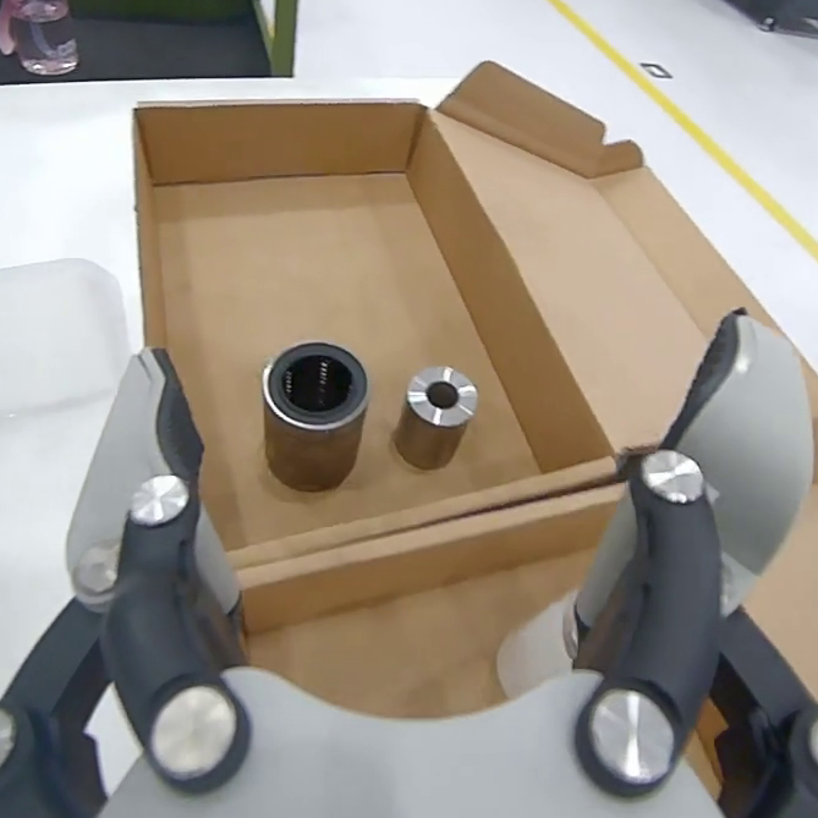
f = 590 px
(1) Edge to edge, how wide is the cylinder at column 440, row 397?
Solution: 3.5 cm.
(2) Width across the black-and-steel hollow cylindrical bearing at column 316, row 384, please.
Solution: 4.7 cm.
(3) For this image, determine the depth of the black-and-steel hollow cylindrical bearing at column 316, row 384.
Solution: 30.3 cm.
